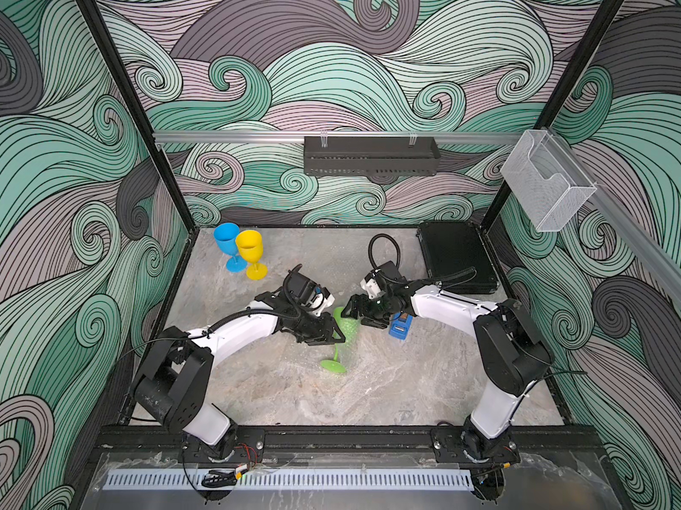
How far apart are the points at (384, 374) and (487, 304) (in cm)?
42.5
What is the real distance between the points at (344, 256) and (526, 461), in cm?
74.7
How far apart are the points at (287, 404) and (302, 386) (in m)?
0.06
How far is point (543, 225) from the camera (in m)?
0.82
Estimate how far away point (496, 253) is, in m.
1.22
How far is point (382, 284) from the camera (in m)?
0.78
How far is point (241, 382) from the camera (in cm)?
85.2
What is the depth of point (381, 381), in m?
0.85
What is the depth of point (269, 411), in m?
0.80
